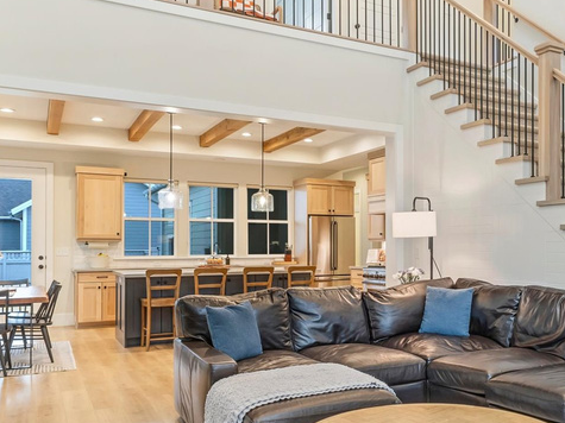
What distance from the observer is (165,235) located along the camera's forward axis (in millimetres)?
10417

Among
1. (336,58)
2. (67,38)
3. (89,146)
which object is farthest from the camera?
(89,146)

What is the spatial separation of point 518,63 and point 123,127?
5867 millimetres

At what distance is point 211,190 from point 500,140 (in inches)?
255

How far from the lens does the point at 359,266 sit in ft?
33.7

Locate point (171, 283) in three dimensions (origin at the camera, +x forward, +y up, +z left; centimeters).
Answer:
(752, -87, 125)

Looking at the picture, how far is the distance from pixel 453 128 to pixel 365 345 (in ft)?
8.79

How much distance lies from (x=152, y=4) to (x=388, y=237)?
3293 mm

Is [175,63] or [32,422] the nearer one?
[32,422]

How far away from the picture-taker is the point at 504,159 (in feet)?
16.4

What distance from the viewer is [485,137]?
216 inches

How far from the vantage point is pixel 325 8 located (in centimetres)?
883

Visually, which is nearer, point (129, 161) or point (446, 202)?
point (446, 202)

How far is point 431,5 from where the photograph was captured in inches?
260

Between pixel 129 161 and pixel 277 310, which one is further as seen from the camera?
pixel 129 161

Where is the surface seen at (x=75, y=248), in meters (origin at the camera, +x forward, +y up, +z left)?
(9.77, -0.58, 2.98)

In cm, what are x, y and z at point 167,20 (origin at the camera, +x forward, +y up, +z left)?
(571, 169, 96)

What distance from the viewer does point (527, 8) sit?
642 centimetres

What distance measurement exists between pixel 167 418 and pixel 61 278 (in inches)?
233

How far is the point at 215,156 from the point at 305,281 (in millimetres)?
2936

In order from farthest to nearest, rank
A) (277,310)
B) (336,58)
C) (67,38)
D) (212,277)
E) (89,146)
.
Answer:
1. (89,146)
2. (212,277)
3. (336,58)
4. (67,38)
5. (277,310)

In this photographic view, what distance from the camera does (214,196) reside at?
10784 mm

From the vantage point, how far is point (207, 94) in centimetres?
581
